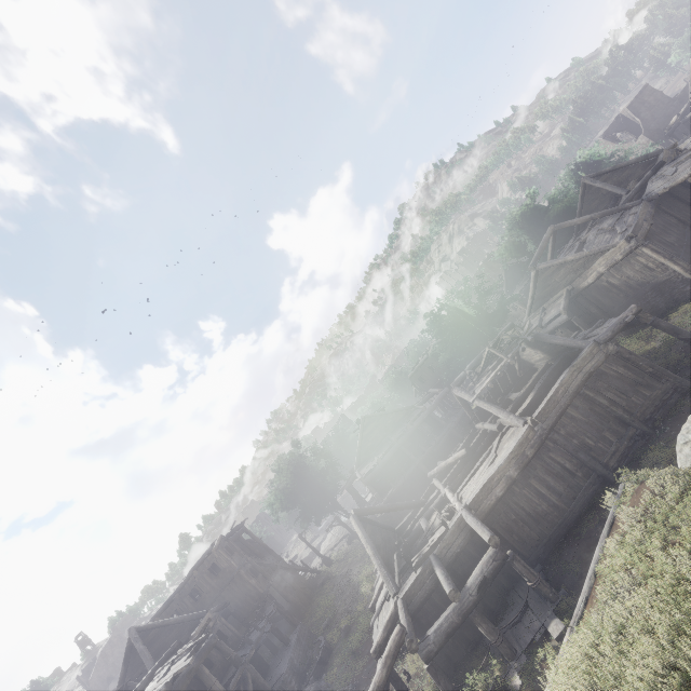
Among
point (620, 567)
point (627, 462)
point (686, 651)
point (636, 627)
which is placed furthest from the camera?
point (627, 462)

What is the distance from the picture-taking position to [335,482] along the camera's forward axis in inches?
1559

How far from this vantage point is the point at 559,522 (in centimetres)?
1373

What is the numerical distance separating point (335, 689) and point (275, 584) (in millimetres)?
13702

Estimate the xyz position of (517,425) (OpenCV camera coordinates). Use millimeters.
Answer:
(7780, 3634, 15609)

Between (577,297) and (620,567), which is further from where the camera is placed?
(577,297)

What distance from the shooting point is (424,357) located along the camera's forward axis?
41531mm

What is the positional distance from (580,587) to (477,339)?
28.9 m

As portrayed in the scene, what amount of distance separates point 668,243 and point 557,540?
18.3m

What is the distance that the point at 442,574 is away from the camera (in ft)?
42.2

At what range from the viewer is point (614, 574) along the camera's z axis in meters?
6.45

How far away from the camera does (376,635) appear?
586 inches

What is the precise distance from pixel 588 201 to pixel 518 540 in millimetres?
31439

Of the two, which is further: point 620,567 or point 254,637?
point 254,637

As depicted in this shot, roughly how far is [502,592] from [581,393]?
8.59 m

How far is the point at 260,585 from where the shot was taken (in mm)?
28781

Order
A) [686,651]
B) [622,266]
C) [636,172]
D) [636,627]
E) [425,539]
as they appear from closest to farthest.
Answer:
[686,651] → [636,627] → [425,539] → [622,266] → [636,172]

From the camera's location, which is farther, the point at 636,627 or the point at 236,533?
the point at 236,533

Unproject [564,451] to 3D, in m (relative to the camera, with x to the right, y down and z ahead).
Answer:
(9.07, 4.41, 14.33)

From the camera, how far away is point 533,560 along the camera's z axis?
13.6 m

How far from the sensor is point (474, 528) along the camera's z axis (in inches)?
515

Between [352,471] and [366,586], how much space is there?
42.2ft

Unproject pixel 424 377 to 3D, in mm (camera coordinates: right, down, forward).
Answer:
(9812, 3938, 42719)
